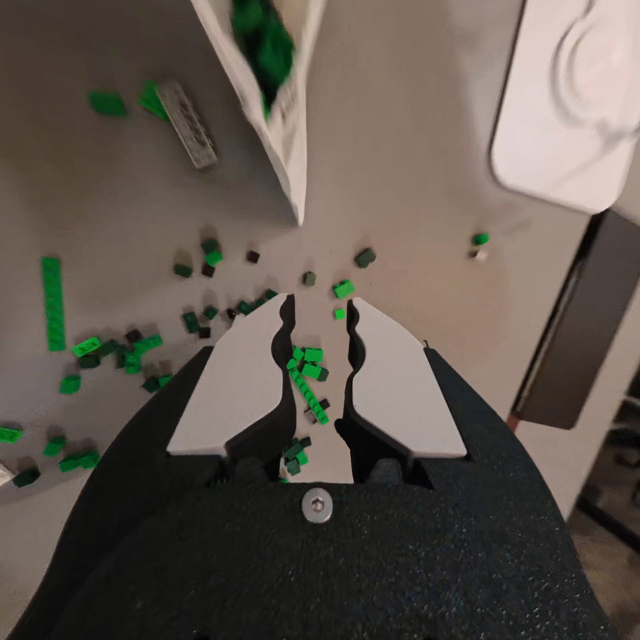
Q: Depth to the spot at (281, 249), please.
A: Roughly 0.216 m from the viewpoint.
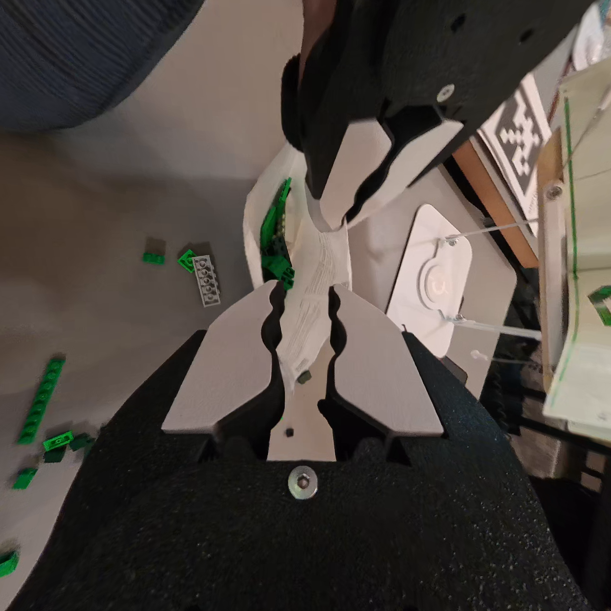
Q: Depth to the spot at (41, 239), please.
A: Roughly 0.194 m from the viewpoint.
